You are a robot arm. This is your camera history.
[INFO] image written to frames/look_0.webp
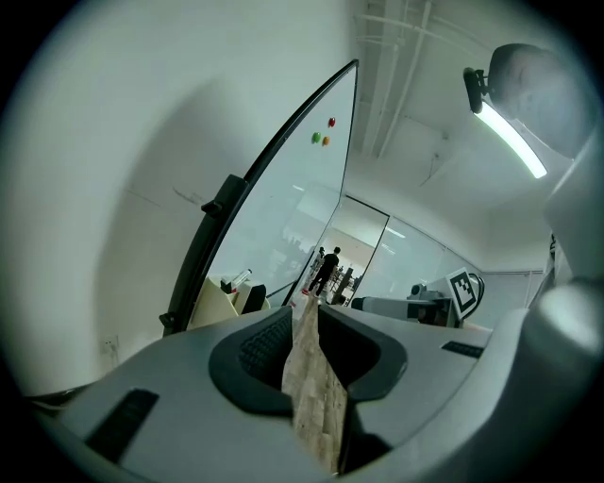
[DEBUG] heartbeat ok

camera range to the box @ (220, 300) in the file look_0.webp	201 millimetres
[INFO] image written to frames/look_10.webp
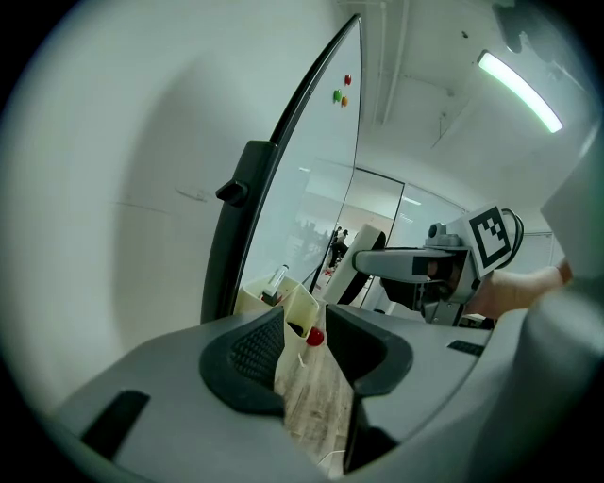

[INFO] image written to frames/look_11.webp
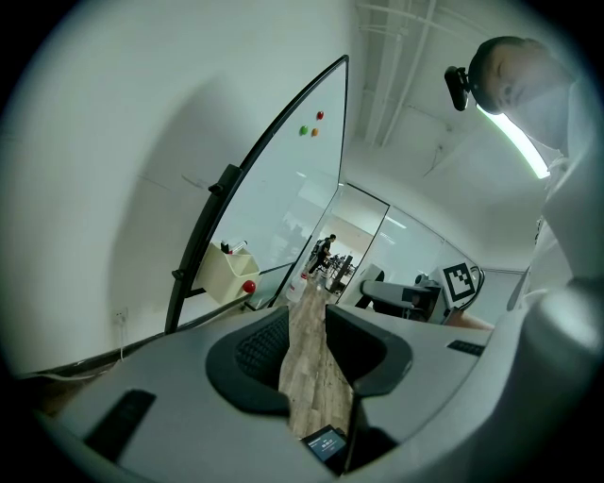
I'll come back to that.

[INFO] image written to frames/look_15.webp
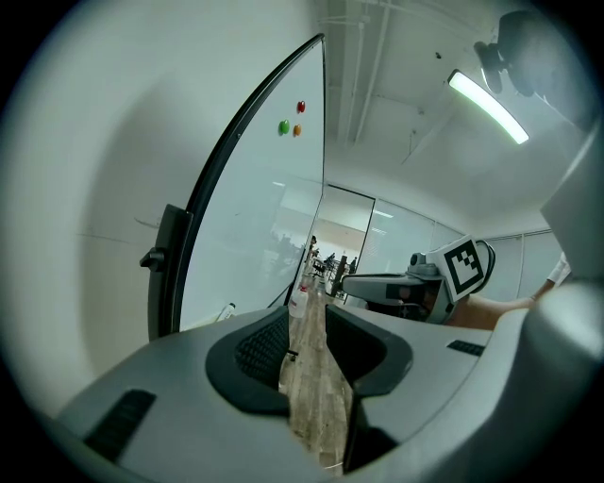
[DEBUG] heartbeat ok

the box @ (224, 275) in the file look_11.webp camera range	273 millimetres
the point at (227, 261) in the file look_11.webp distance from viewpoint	275 millimetres
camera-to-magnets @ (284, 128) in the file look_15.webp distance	244 millimetres
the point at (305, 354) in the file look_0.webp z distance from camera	1430 millimetres
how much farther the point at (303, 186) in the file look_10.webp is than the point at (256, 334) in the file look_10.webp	197 millimetres
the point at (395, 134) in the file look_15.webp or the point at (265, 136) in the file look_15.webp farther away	the point at (395, 134) in the file look_15.webp
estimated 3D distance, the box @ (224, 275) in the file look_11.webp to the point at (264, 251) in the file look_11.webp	324 millimetres
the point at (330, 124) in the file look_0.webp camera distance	357 millimetres
